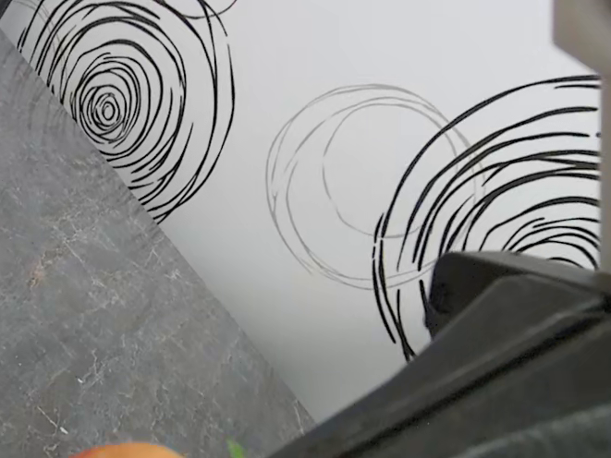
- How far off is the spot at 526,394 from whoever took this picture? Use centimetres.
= 11.6
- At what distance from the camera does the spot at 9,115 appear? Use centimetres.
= 56.4
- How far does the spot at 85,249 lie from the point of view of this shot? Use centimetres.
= 51.4
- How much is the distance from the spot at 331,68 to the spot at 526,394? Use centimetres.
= 61.4
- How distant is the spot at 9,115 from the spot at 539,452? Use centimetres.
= 57.5
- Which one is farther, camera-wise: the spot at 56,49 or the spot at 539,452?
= spot at 56,49
